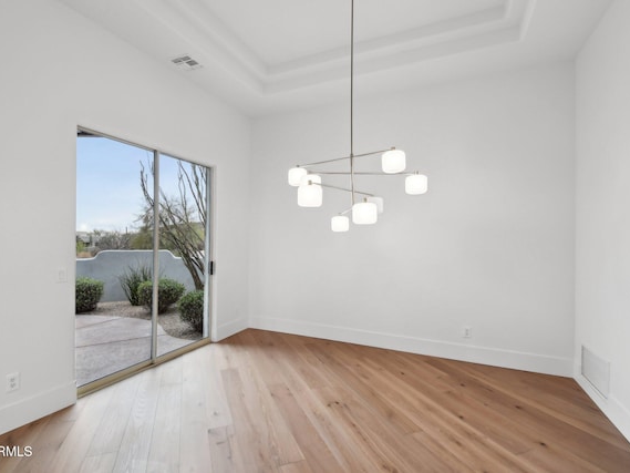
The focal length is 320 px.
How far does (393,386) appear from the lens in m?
3.00

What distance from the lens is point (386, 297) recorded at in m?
4.02

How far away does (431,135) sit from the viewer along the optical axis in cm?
381

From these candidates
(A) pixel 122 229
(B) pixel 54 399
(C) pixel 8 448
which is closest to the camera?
(C) pixel 8 448

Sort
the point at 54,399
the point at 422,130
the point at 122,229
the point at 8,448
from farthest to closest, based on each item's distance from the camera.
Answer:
1. the point at 422,130
2. the point at 122,229
3. the point at 54,399
4. the point at 8,448

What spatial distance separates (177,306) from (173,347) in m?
0.46

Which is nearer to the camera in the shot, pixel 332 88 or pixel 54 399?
pixel 54 399

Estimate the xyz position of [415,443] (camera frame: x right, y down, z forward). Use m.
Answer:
(0.67, 1.37, 2.16)

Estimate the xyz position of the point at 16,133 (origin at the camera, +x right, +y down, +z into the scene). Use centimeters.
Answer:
(-210, -73, 222)

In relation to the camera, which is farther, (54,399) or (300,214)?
(300,214)

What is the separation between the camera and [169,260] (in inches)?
140

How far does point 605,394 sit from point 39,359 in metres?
4.32

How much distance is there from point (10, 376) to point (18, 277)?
68cm

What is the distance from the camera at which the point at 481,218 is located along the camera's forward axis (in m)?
3.57

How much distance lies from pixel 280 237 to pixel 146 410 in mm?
2691

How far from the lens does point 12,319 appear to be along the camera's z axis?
7.24ft

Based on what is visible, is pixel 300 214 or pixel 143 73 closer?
pixel 143 73

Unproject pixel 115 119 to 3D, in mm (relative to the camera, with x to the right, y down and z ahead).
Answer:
(-1810, -1066, 2883)

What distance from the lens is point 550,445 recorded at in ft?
7.10

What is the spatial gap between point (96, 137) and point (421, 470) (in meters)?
3.55

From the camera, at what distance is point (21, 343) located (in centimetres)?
225

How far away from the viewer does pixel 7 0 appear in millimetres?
2165

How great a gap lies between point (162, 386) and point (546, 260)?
3.91 metres
